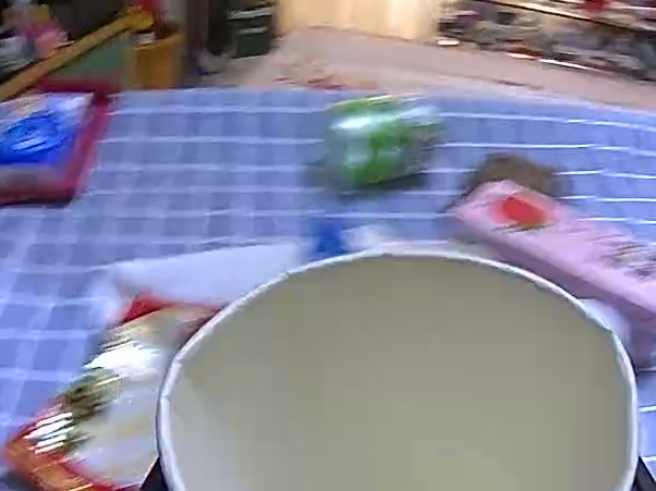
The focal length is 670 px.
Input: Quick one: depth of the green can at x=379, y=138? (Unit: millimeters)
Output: It's 411 millimeters away.
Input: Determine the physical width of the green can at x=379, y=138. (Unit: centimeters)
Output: 7.0 centimeters
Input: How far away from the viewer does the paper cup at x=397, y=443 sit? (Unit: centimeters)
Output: Roughly 13.0 centimeters.
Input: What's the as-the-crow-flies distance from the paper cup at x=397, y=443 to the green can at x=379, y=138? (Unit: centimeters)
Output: Around 30.3 centimeters.
